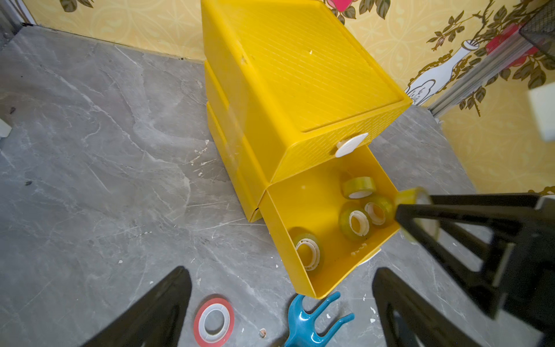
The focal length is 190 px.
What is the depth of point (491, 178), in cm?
58.9
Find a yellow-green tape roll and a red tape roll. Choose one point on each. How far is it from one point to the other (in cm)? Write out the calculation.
Yellow-green tape roll: pixel (359, 187), depth: about 29.6 cm
Red tape roll: pixel (216, 305), depth: about 27.0 cm
Offset across the image: about 25.9 cm
Depth offset = 29.6 - 27.0 = 2.6 cm
Distance = sqrt(offset across the image^2 + depth offset^2) = sqrt(25.9^2 + 2.6^2) = 26.0 cm
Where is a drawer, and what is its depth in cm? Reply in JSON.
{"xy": [303, 203], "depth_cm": 29.8}
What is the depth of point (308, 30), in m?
0.246
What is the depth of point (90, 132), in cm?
33.3
